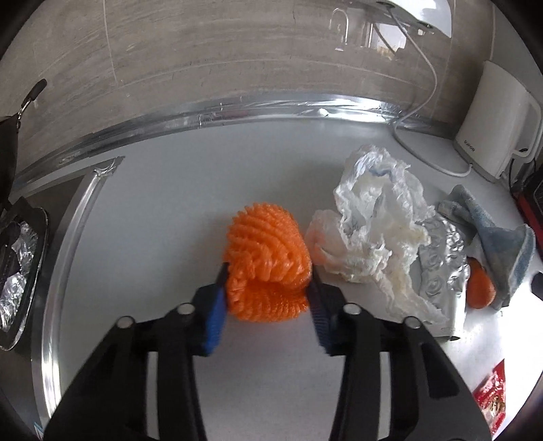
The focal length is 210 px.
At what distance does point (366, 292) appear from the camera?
0.132 metres

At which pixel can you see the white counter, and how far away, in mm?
[162,237], 159 mm

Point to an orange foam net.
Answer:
(267, 265)

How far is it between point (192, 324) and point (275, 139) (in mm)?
235

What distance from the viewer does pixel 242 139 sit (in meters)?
0.253

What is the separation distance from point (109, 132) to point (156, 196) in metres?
0.206

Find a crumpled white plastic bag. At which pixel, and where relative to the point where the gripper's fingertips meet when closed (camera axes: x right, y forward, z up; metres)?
[372,216], offset (0.069, -0.007, 0.038)

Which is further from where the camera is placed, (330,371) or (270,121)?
(270,121)

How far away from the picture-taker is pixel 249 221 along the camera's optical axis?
0.122m

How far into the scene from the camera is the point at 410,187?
16.6 cm

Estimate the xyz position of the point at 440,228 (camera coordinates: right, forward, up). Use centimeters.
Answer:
(15.7, 14.2, -0.6)

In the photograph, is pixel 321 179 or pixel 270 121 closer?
pixel 321 179

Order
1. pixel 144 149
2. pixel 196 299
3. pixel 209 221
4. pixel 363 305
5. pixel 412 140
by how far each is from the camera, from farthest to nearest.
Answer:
1. pixel 412 140
2. pixel 144 149
3. pixel 209 221
4. pixel 363 305
5. pixel 196 299

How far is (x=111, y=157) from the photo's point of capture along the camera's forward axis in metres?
0.241

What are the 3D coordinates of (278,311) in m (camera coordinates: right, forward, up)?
(0.006, 0.104, -0.048)

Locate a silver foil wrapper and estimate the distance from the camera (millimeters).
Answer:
(440, 265), 122 millimeters

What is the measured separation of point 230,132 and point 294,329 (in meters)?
0.249

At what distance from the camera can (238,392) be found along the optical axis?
9.1 cm

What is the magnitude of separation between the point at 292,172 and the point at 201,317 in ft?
0.561

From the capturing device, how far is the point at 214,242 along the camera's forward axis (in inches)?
6.21

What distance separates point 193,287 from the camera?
0.134 m
